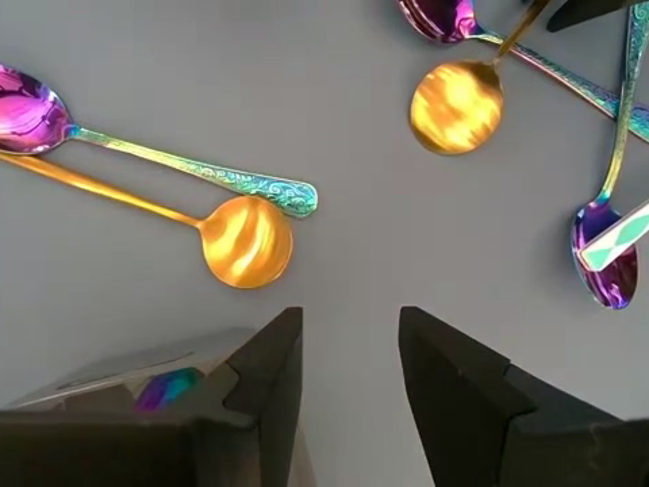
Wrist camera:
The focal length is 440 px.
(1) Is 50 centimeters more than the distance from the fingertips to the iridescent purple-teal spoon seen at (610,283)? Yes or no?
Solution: yes
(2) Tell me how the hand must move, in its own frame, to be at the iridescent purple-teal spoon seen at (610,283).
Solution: 16.3 centimeters right, 4.9 centimeters down, 13.2 centimeters forward
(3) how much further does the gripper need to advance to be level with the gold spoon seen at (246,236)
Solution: approx. 11.8 centimeters
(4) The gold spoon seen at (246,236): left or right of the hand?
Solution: left
